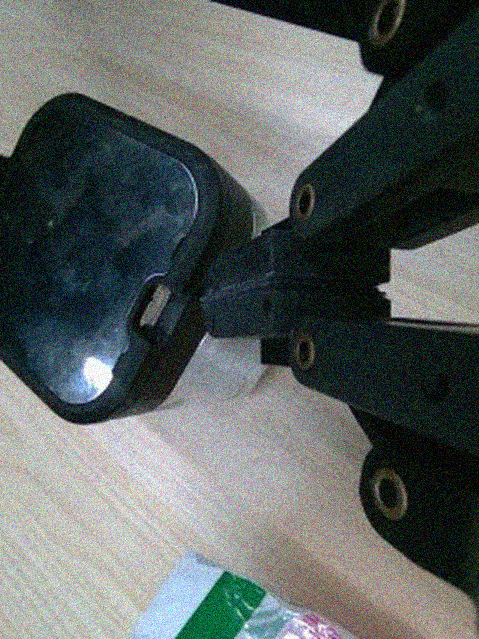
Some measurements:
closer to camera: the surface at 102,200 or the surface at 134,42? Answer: The surface at 102,200.
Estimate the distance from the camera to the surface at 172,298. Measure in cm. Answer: 10.2 centimeters.
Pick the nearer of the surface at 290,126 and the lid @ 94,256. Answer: The lid @ 94,256.
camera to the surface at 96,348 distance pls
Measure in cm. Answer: 10.4 centimeters.
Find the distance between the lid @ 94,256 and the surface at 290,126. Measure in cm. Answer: 11.8 centimeters.
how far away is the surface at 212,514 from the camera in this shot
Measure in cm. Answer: 18.3 centimeters.
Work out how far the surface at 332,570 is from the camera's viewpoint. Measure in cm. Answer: 16.0 centimeters.
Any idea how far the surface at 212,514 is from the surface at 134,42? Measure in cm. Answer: 23.7 centimeters.
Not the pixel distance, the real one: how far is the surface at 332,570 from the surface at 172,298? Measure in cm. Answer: 12.6 centimeters.
